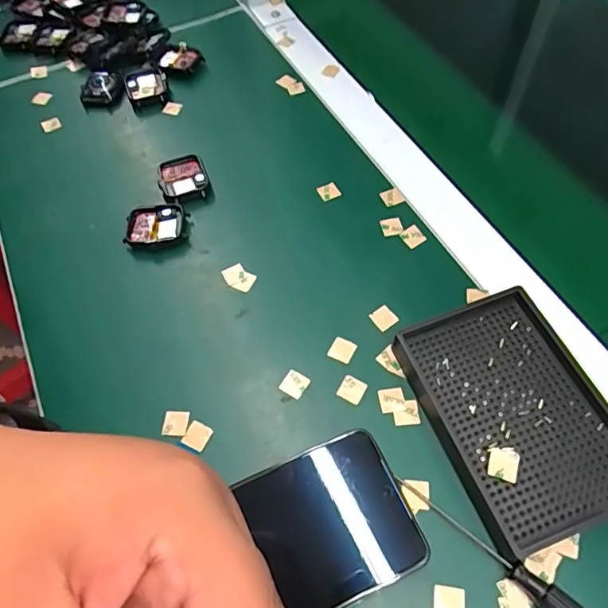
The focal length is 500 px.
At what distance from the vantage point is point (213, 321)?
1.146ft

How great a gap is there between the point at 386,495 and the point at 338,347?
99 mm

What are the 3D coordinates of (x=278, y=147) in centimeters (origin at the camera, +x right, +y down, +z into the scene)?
(-2.2, -13.5, 43.3)

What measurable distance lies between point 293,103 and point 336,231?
16.2 cm

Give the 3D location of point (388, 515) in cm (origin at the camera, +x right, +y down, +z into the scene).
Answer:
(4.5, 11.3, 26.8)

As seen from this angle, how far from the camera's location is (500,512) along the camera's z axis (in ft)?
0.879

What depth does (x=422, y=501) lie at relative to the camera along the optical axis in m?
0.282

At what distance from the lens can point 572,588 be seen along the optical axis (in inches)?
10.13

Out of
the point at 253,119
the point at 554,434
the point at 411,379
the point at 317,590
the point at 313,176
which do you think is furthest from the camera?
the point at 253,119

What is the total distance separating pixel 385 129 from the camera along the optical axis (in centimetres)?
48.6

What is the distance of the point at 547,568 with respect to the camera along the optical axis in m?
0.262

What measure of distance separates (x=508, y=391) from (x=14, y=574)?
0.860 ft

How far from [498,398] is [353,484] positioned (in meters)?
0.100

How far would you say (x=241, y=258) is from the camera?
37.6 cm

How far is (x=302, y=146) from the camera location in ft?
1.417

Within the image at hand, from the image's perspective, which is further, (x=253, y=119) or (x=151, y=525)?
(x=253, y=119)

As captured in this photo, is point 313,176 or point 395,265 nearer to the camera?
point 395,265

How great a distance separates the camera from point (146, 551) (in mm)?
124

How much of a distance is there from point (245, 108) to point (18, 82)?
0.783 feet

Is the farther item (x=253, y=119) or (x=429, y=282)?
(x=253, y=119)

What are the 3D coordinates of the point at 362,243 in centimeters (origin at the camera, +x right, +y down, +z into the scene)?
(4.5, -4.6, 38.3)

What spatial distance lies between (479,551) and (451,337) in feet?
0.400

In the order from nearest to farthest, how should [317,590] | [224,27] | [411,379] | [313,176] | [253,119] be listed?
[317,590] < [411,379] < [313,176] < [253,119] < [224,27]
